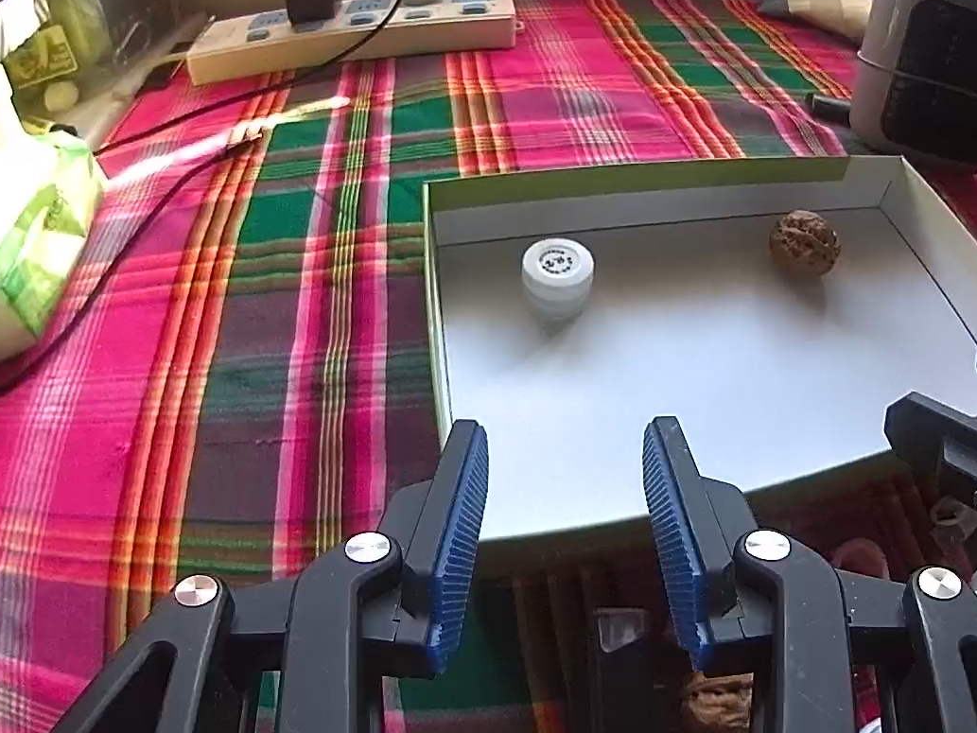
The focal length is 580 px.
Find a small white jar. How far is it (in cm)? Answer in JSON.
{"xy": [557, 274], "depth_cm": 21.3}
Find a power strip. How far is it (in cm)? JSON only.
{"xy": [361, 18], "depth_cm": 36.6}
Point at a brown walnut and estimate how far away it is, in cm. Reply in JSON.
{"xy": [803, 246], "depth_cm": 22.9}
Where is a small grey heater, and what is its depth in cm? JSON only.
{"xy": [947, 60], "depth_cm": 26.6}
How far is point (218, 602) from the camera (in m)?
0.061
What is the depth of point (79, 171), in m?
0.234
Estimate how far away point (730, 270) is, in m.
0.245
